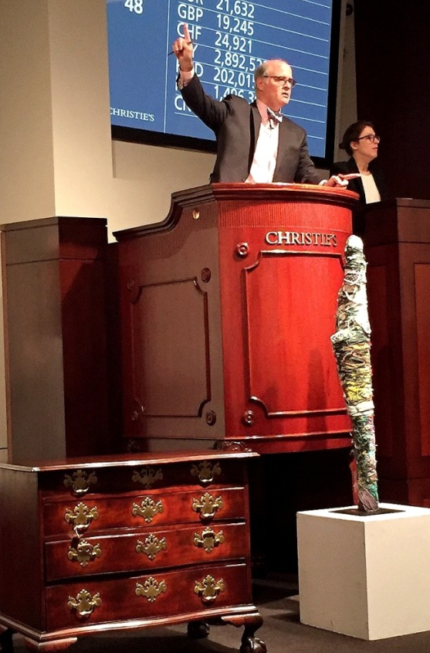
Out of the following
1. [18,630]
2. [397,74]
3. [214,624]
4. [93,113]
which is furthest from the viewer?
[397,74]

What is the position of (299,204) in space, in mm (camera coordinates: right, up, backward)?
(296, 426, -4047)

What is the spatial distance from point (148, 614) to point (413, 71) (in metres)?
5.46

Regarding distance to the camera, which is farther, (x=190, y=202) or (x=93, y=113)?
(x=93, y=113)

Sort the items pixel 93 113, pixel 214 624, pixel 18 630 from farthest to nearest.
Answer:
pixel 93 113, pixel 214 624, pixel 18 630

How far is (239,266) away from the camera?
397 centimetres

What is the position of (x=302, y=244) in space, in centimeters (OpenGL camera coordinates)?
(31, 29, -406)

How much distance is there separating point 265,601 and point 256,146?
1801 mm

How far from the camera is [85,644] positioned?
388cm

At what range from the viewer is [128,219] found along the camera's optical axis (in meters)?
6.17

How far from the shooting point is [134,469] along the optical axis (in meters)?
3.55

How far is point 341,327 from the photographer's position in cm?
399

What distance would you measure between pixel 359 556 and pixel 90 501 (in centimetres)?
95

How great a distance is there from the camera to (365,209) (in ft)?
15.7

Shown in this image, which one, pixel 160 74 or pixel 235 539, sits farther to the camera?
pixel 160 74

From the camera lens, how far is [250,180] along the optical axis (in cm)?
457

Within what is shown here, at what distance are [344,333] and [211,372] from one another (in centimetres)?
48

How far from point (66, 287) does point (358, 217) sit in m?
1.24

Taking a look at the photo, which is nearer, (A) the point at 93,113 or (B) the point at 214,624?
(B) the point at 214,624

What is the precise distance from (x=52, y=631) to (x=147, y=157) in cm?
351

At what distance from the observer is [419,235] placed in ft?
15.4

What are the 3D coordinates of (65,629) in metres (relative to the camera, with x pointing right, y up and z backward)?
(-0.44, -0.88, -3.39)

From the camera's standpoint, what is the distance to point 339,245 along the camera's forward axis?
4.19 m
